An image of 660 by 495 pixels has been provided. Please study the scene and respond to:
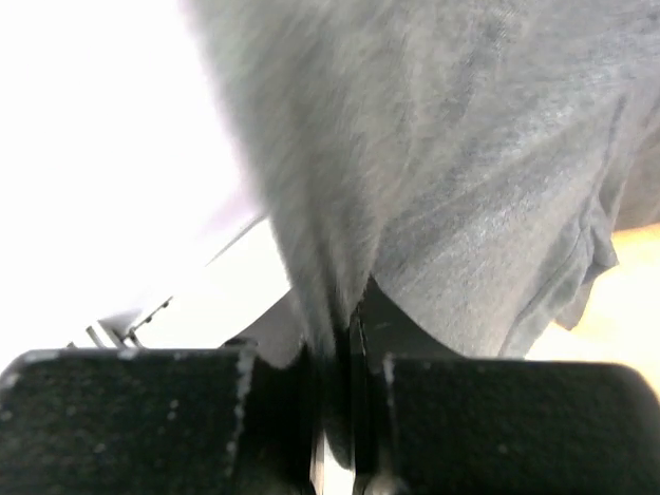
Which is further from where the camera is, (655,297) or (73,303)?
(73,303)

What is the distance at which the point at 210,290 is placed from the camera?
58.5 cm

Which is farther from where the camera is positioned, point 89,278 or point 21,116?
point 89,278

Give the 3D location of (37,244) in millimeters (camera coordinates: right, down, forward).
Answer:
(-304, -3, 432)

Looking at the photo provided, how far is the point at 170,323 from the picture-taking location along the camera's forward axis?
0.564 m

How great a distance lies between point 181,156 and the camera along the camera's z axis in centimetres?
50.9

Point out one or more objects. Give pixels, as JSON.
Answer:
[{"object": "grey shorts", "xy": [481, 155]}]

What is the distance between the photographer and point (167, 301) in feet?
1.955

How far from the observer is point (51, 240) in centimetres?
44.0

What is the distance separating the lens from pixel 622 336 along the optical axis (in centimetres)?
40.2

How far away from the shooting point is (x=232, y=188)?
1.913ft

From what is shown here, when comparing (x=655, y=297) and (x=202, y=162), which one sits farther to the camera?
(x=202, y=162)

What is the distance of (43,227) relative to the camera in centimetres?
42.8

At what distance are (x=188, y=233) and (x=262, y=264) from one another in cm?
10.9

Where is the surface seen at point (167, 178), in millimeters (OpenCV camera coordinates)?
(-198, -84, 506)

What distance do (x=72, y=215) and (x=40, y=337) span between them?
161 mm

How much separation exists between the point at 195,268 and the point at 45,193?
0.745ft

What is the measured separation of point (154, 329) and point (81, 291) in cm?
10.6
